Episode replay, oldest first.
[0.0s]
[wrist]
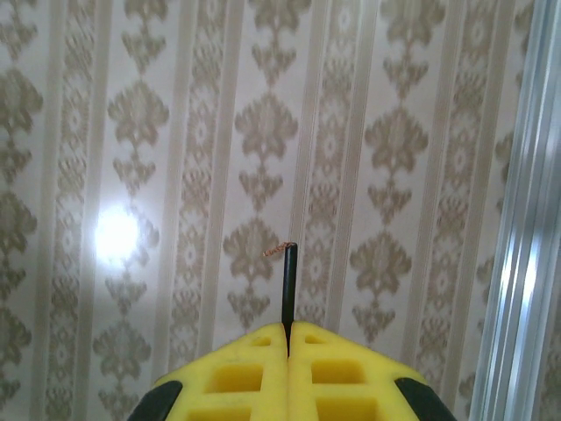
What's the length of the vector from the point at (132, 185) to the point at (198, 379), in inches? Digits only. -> 13.9
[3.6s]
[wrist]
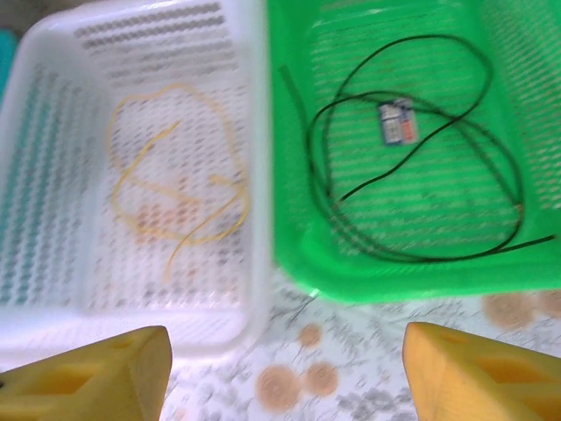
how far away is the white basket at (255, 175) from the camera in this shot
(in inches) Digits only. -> 10.4
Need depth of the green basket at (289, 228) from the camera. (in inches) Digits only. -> 10.3
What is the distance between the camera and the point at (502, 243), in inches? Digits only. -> 12.1
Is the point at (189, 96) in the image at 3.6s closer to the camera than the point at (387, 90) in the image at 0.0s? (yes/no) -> No.
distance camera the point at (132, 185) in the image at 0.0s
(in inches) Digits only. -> 14.9
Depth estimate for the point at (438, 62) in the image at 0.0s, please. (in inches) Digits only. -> 14.2
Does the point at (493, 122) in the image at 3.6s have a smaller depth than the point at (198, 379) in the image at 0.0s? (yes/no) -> No.
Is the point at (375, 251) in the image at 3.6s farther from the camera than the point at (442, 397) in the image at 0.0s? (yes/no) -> No.
